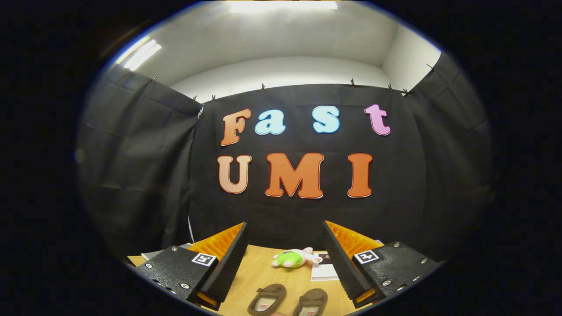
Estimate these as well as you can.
depth of the surface at (379, 117)
=> 0.834 metres.
How far would I have to move to get from the black cloth wall at (303, 210) to the surface at (374, 75) in a straight line?
=> 2.051 metres.
Compute the norm of the vector from the surface at (379, 117) to the surface at (233, 96).
=> 1.308 metres.
When you look at this picture and think about how far things are from the camera, which would you say is nearer, the surface at (374, 75) or the surface at (248, 191)?
=> The surface at (248, 191).
Straight-line distance, the surface at (275, 173) to the surface at (248, 191)?
=> 0.242 metres.
Which is at a greater distance from the camera, the black cloth wall at (303, 210) or the surface at (233, 96)?
=> The surface at (233, 96).
